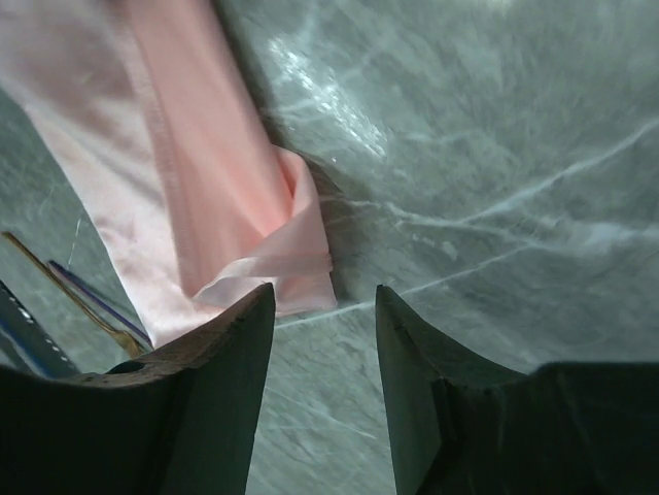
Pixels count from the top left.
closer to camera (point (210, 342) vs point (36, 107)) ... Point (210, 342).
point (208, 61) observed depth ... 18.9 cm.
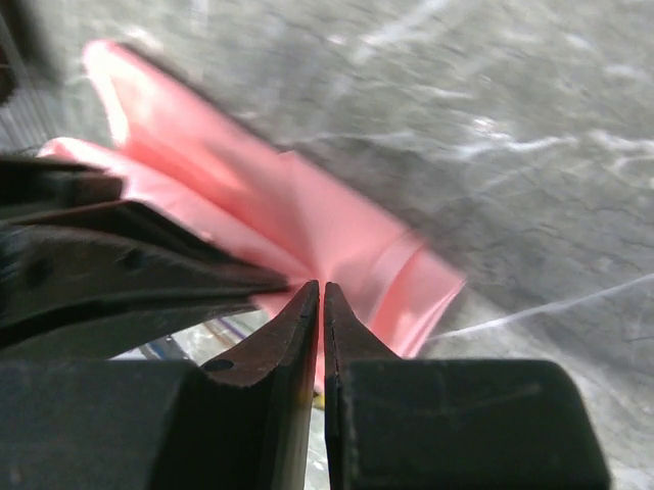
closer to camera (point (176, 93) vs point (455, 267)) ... Point (455, 267).
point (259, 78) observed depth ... 17.5 cm.
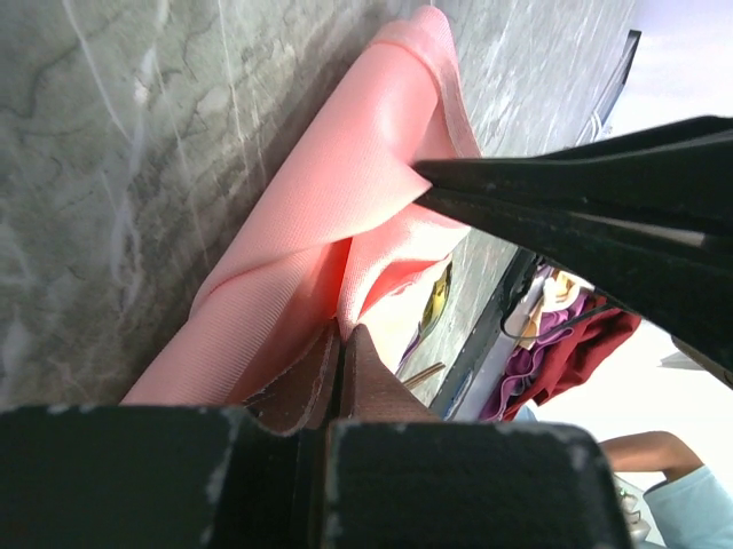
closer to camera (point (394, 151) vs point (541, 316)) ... Point (394, 151).
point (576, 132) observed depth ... 45.0 cm.
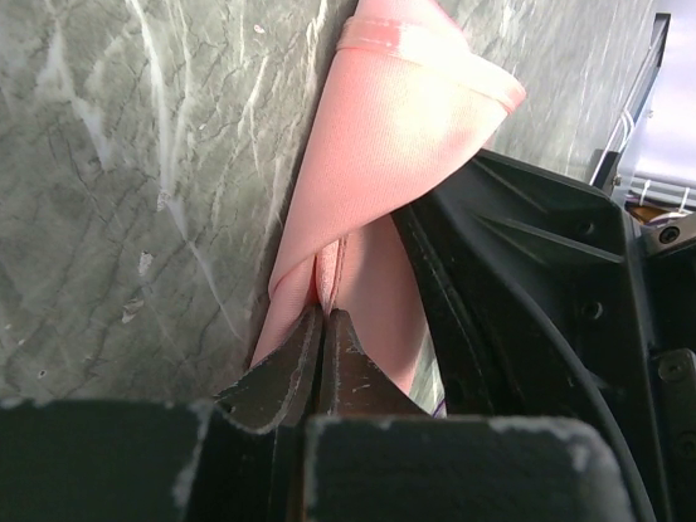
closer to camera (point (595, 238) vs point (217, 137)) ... Point (217, 137).
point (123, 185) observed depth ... 9.3 cm.
